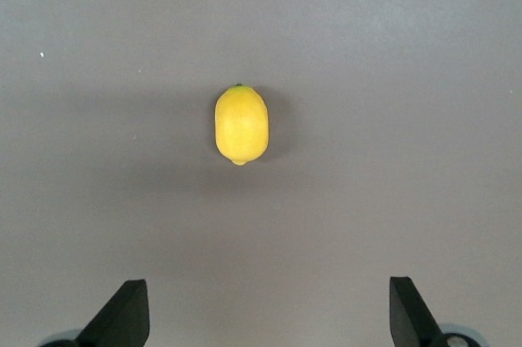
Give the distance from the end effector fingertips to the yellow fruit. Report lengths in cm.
28.4 cm

